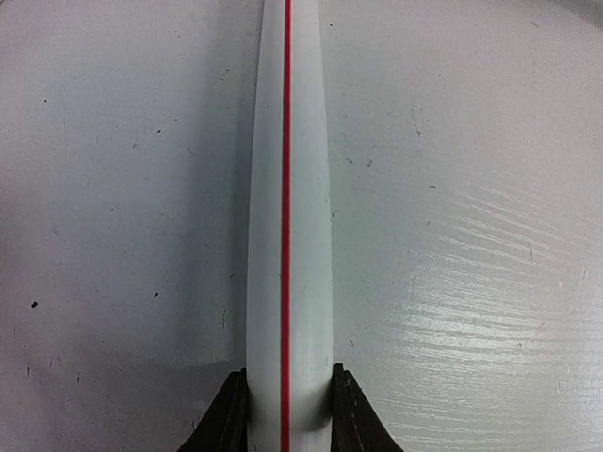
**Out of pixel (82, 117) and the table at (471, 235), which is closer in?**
The table at (471, 235) is nearer.

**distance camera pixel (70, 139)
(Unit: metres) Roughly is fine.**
Looks like 0.13 metres.

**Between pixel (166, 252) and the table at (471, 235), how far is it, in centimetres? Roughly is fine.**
Just about 11 centimetres.

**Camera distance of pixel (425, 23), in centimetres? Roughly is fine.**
Looks like 14 centimetres.

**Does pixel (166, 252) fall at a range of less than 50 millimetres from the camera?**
nope

